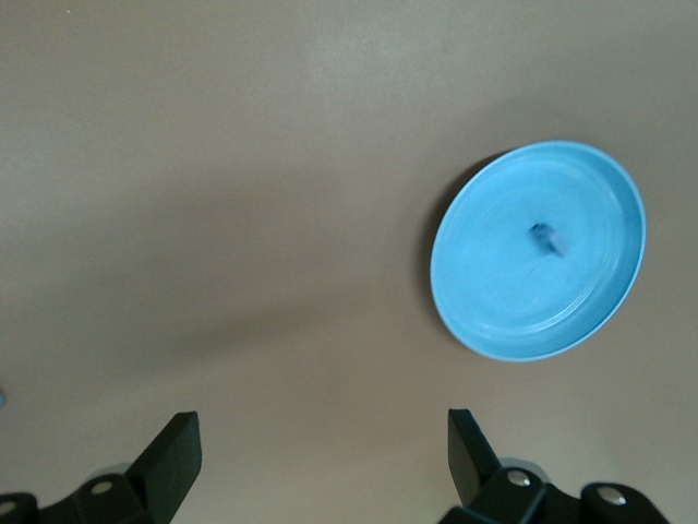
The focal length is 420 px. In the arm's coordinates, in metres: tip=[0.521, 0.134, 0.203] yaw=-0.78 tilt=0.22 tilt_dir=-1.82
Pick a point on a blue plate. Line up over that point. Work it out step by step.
Blue plate: pixel (539, 245)
Spot straight below the gripper: (309, 262)
Error right in the picture ≈ 0.207 m
Error up in the picture ≈ 0.008 m
Picture right, in the arm's axes = (cos(yaw), sin(yaw)) = (cos(-0.78), sin(-0.78)) = (0.711, -0.703)
Picture up, in the arm's axes = (-sin(yaw), cos(yaw)) = (0.703, 0.711)
Move = error right × picture right + error up × picture up = 0.207 × (0.711, -0.703) + 0.008 × (0.703, 0.711) = (0.153, -0.140) m
Goal = tip + move = (0.521, 0.134) + (0.153, -0.140) = (0.674, -0.006) m
Distance to move = √(0.153² + (-0.140)²) = 0.207 m
Already lined up (within 0.02 m)? 0.207 ≥ 0.02, so no
